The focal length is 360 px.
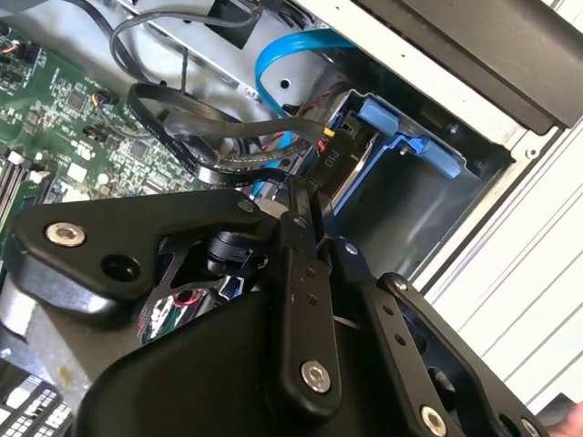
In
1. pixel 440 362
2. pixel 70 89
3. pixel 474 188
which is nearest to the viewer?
pixel 440 362

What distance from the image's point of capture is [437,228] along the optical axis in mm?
165

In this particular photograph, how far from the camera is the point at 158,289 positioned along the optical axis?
0.092 metres

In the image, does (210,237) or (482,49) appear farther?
(482,49)

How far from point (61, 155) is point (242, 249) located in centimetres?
26.3

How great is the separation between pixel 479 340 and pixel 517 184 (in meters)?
0.265

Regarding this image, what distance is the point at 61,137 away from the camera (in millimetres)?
292

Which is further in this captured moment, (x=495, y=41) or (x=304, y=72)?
(x=304, y=72)

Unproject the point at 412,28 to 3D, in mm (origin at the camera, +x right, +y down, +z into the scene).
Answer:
(42, -65, 123)

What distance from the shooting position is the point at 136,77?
283mm

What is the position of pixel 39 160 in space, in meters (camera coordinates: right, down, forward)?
(-0.206, -0.046, 0.293)

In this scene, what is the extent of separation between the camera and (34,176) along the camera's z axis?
0.282 metres

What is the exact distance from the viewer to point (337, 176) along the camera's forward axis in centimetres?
15.6

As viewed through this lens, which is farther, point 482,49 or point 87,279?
point 482,49

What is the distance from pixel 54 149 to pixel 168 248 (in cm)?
27.0

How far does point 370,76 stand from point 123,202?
11.1 centimetres

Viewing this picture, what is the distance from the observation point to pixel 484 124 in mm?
131

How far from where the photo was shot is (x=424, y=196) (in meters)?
0.197

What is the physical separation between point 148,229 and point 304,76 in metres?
0.142

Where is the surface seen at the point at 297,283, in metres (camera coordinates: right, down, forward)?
(0.002, 0.016, 0.087)

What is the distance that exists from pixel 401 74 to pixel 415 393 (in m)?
0.104

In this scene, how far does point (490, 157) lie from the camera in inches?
5.59

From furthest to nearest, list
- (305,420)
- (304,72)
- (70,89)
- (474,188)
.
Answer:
(70,89) → (304,72) → (474,188) → (305,420)
